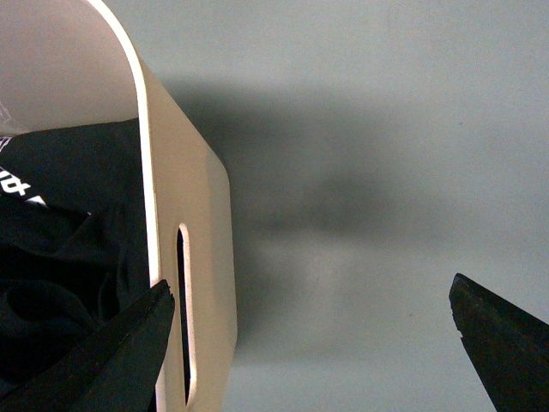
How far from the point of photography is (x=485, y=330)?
3.32 inches

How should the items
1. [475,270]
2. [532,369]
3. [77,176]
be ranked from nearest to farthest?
[532,369], [77,176], [475,270]

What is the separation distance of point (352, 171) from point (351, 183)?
11 mm

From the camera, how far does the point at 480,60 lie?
319 mm

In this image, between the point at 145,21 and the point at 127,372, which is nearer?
the point at 127,372

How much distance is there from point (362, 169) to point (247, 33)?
0.554 feet

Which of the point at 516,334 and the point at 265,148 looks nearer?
the point at 516,334

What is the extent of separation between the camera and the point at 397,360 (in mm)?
315

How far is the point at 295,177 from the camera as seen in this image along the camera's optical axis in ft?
1.048

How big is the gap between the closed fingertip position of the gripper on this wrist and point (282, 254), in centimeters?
21.8

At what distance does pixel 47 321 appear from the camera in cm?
25.1

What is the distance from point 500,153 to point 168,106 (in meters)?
0.316

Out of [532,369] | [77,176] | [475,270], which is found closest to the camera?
[532,369]

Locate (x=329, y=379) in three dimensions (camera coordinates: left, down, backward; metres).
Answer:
(-0.051, 0.157, -0.315)

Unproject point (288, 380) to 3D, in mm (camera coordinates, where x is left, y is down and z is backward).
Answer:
(-13, 158, -315)

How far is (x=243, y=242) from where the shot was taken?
318mm

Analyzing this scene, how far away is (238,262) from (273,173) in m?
0.089

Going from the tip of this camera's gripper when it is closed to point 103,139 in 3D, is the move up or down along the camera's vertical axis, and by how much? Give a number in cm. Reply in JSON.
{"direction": "up", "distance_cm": 7.5}

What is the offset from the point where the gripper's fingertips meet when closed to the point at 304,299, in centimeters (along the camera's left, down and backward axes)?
(-2.0, 6.1, -21.7)

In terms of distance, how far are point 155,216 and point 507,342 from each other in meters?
0.099

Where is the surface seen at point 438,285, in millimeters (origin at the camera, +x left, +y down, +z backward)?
(-153, 70, -316)

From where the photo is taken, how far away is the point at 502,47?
0.319m

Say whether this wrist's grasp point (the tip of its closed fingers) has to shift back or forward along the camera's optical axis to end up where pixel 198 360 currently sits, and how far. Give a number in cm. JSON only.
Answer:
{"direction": "forward", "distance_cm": 5.2}

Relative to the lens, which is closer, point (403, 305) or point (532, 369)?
point (532, 369)

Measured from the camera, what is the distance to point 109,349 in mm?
71

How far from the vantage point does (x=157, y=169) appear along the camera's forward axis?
0.113 metres

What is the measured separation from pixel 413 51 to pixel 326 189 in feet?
0.509
